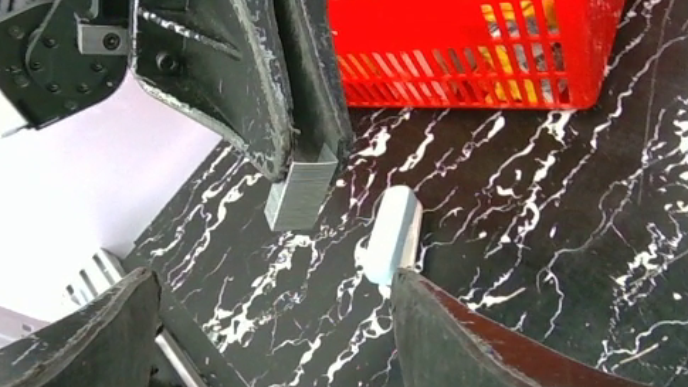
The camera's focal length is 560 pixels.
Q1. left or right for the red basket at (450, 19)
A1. With the gripper as reference, the red basket at (450, 19) sits to the right.

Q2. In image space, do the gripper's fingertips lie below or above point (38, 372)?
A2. In the picture, the gripper's fingertips are above point (38, 372).

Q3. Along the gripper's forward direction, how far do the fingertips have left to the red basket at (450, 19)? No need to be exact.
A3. The remaining forward travel before the fingers are even with the red basket at (450, 19) is 34 centimeters.

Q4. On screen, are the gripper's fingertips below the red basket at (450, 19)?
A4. Yes.

